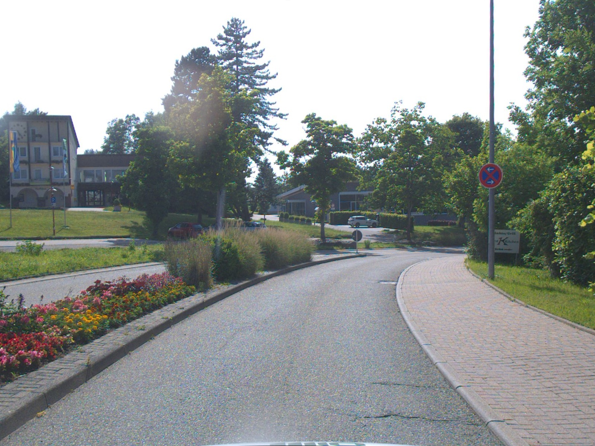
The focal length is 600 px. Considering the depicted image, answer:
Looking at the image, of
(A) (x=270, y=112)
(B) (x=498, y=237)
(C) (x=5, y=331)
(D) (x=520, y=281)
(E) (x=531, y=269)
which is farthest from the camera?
(A) (x=270, y=112)

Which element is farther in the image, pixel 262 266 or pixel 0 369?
pixel 262 266

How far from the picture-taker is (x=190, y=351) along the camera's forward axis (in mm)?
7323

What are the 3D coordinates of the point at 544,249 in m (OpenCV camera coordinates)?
(6.31, 0.64, 15.44)

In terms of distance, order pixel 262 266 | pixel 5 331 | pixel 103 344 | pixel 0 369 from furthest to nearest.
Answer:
pixel 262 266, pixel 103 344, pixel 5 331, pixel 0 369

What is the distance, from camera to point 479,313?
32.5ft

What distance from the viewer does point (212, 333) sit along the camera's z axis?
858cm

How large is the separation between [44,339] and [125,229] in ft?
163

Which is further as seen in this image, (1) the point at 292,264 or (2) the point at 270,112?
(2) the point at 270,112

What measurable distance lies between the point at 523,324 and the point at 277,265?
36.9ft

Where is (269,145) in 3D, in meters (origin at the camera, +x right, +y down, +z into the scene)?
(-3.28, -8.74, 70.82)

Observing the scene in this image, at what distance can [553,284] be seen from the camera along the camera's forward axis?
1292 cm

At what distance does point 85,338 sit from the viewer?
690cm

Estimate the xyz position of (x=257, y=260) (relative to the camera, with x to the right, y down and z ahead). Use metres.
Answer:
(-1.09, 0.96, 16.26)

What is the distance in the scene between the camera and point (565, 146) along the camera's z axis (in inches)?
532

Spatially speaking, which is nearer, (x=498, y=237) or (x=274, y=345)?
(x=274, y=345)

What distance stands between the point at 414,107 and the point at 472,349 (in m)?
71.8

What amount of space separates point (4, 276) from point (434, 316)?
1092 cm

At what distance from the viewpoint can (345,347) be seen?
755cm

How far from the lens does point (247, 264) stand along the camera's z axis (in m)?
15.6

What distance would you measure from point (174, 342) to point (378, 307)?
14.6 ft

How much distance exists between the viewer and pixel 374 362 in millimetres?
6670

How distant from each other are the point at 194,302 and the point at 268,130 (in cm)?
6466
